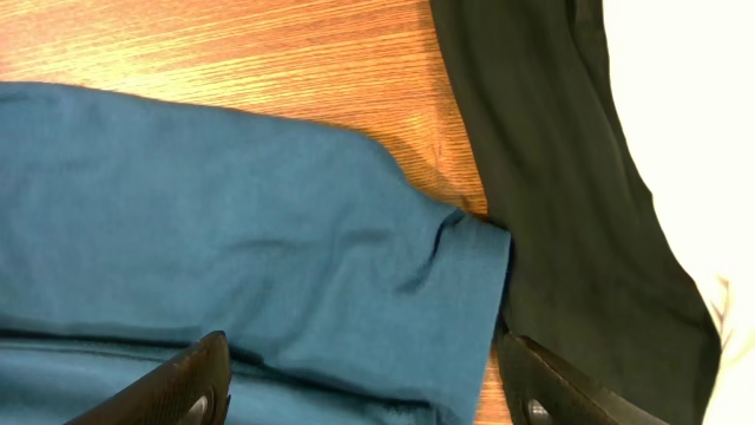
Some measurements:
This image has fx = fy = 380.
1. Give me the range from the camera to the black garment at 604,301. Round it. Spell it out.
twenty-one centimetres
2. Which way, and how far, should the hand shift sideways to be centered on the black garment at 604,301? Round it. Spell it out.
right thirteen centimetres
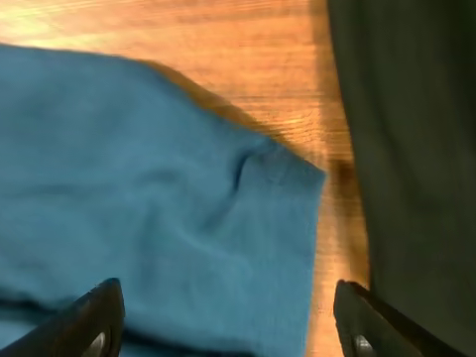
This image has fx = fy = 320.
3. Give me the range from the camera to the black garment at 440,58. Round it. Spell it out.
fourteen centimetres
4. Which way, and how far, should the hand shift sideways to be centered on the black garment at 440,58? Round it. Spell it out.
right nine centimetres
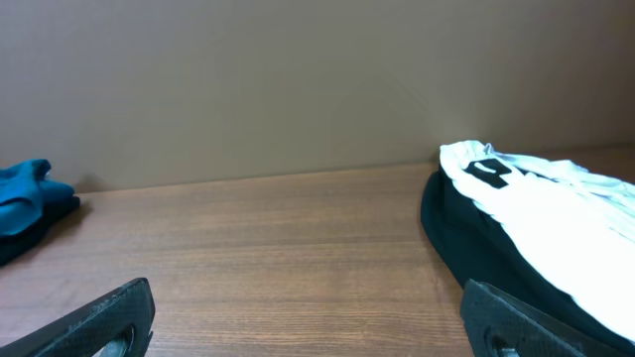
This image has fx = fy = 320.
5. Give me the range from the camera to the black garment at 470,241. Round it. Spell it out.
thirty-seven centimetres
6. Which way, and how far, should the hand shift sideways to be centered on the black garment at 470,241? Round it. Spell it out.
right eighteen centimetres
